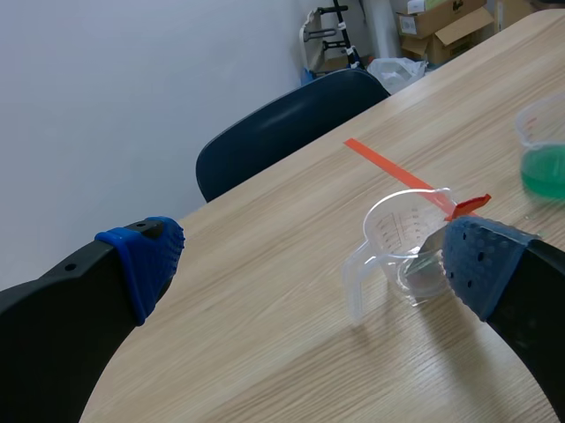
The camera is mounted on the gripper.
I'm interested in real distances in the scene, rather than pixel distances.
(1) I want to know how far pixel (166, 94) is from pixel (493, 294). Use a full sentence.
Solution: In the real scene, pixel (166, 94) and pixel (493, 294) are separated by 1085 millimetres, point to point.
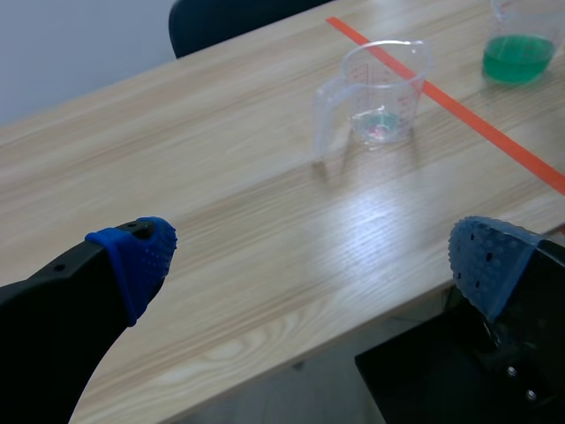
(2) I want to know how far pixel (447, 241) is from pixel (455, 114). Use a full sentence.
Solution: In the real scene, pixel (447, 241) and pixel (455, 114) are separated by 189 millimetres, point to point.
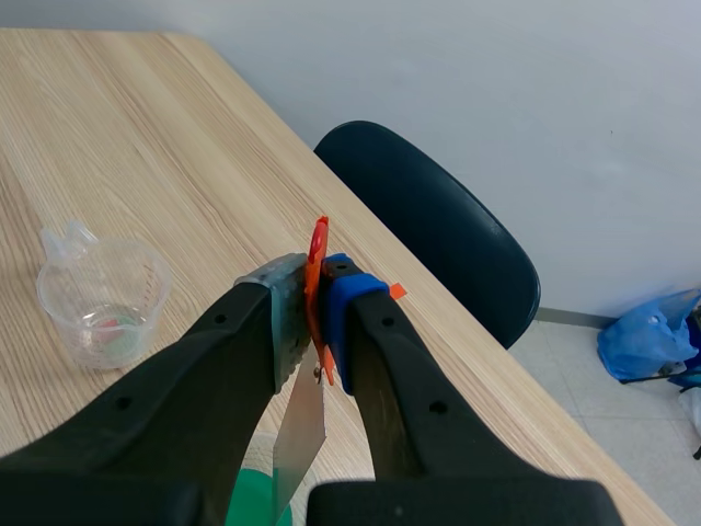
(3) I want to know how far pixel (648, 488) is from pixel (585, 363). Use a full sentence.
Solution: In the real scene, pixel (648, 488) and pixel (585, 363) are separated by 452 millimetres, point to point.
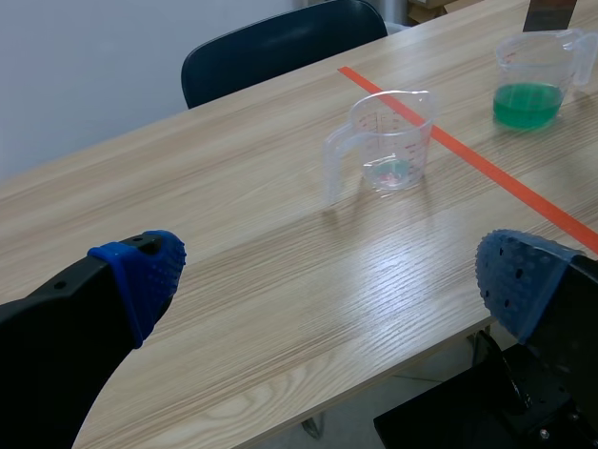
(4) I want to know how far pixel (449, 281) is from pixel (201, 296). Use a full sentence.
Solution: In the real scene, pixel (449, 281) and pixel (201, 296) are separated by 242 millimetres, point to point.
